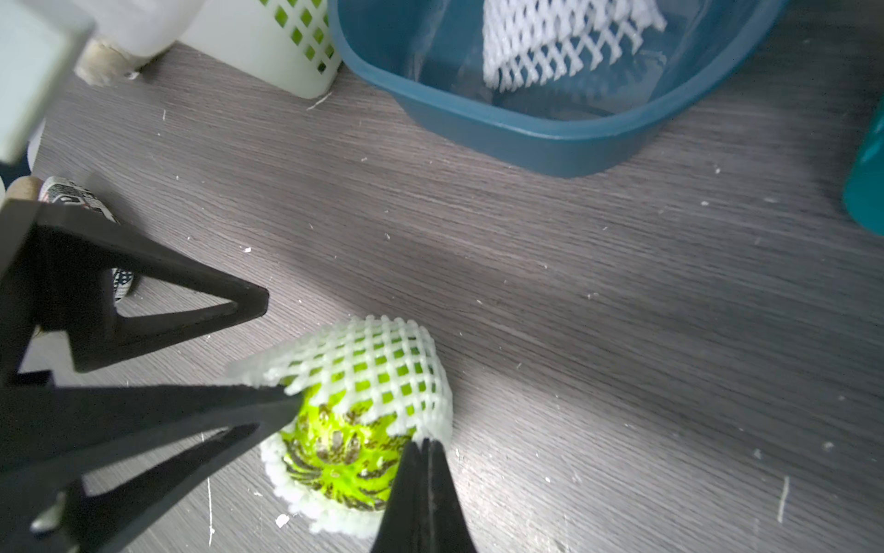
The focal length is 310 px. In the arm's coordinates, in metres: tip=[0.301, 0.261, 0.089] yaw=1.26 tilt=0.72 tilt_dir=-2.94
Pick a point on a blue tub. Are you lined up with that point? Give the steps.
Blue tub: at (566, 127)
Spot straight below the gripper: (484, 403)
Gap right in the image: about 0.044 m
Gap up in the image: about 0.095 m
Image right, in the arm's axes = (cos(yaw), sin(yaw)) = (cos(1.26), sin(1.26)) = (0.306, 0.952)
Image up, in the arm's axes = (-sin(yaw), cos(yaw)) = (-0.952, 0.306)
Move = gap right * image right + gap up * image up = 0.044 * (0.306, 0.952) + 0.095 * (-0.952, 0.306) = (-0.077, 0.071) m
Goal = tip + move = (0.301, 0.261) + (-0.077, 0.071) = (0.224, 0.332) m
Distance to move = sqrt((-0.077)^2 + 0.071^2) = 0.105 m
Lined up (within 0.02 m)? 0.105 >= 0.02, so no
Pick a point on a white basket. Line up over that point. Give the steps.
White basket: at (268, 37)
Spot straight below the gripper: (484, 403)
Gap right in the image: about -0.089 m
Gap up in the image: about 0.171 m
Image right, in the arm's axes = (cos(yaw), sin(yaw)) = (cos(1.26), sin(1.26)) = (0.306, 0.952)
Image up, in the arm's axes = (-sin(yaw), cos(yaw)) = (-0.952, 0.306)
Move = gap right * image right + gap up * image up = -0.089 * (0.306, 0.952) + 0.171 * (-0.952, 0.306) = (-0.190, -0.032) m
Goal = tip + move = (0.301, 0.261) + (-0.190, -0.032) = (0.111, 0.229) m
Distance to move = sqrt((-0.190)^2 + (-0.032)^2) = 0.193 m
Already lined up (within 0.02 m)? 0.193 >= 0.02, so no
